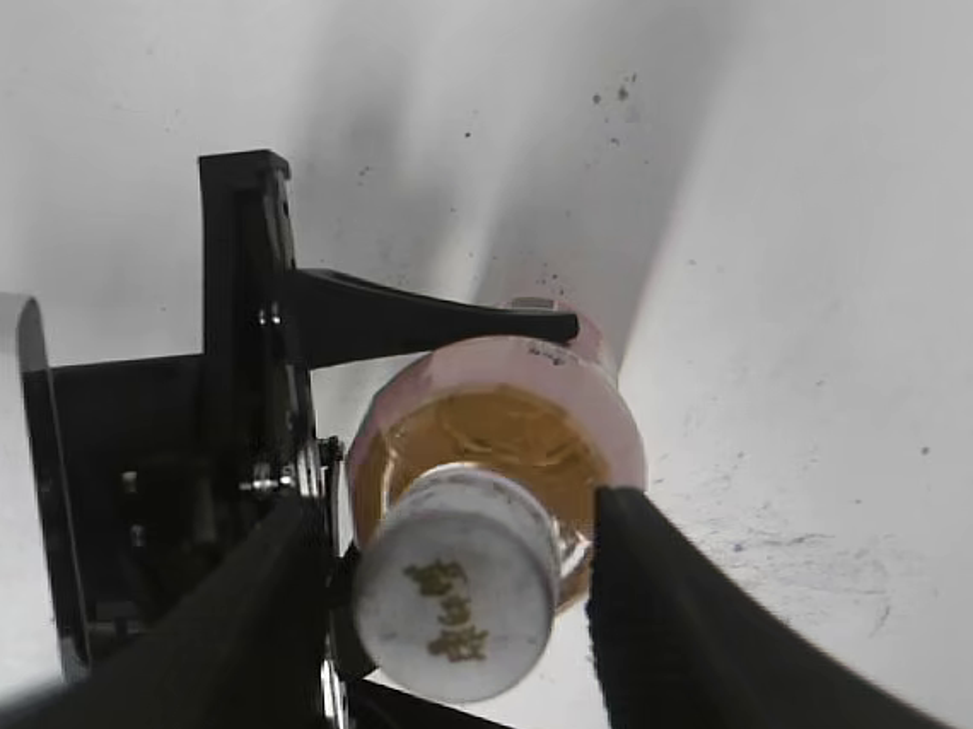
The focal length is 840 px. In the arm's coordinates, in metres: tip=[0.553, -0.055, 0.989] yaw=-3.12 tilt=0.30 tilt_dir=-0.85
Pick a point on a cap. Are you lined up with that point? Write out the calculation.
Cap: at (456, 591)
Going straight down, the gripper lands at: (460, 553)
Error right in the image ≈ 0.000 m
Error up in the image ≈ -0.003 m
Image right, in the arm's axes = (cos(yaw), sin(yaw)) = (cos(-3.12), sin(-3.12)) = (-1.000, -0.022)
Image up, in the arm's axes = (-sin(yaw), cos(yaw)) = (0.022, -1.000)
Move = error right × image right + error up × image up = 0.000 × (-1.000, -0.022) + (-0.003) × (0.022, -1.000) = (0.000, 0.003) m
Goal = tip + move = (0.553, -0.055) + (0.000, 0.003) = (0.553, -0.052) m
Length of the move = √(0.000² + 0.003²) = 0.003 m
Lined up (within 0.02 m)? 0.003 < 0.02, so yes
